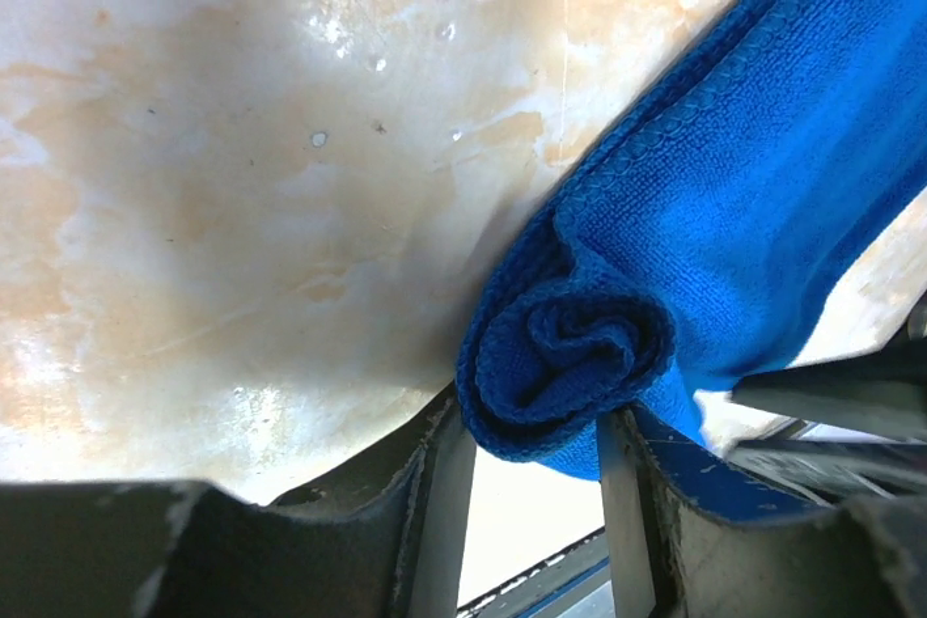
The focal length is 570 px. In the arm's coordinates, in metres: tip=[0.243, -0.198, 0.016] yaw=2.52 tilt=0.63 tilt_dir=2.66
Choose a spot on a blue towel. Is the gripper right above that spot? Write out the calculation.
Blue towel: at (676, 262)
Going straight down, the gripper lands at: (533, 387)
Error right in the image ≈ 0.042 m
Error up in the image ≈ 0.025 m
Image right, in the arm's axes = (cos(yaw), sin(yaw)) = (cos(2.52), sin(2.52)) = (-0.813, 0.582)
Image up, in the arm's axes = (-sin(yaw), cos(yaw)) = (-0.582, -0.813)
Move = error right · image right + error up · image up = 0.042 · (-0.813, 0.582) + 0.025 · (-0.582, -0.813) = (-0.049, 0.004) m
Goal = tip + move = (0.243, -0.198) + (-0.049, 0.004) = (0.194, -0.194) m
Distance to move = √((-0.049)² + 0.004²) = 0.049 m
Lined up (within 0.02 m)? 0.049 ≥ 0.02, so no
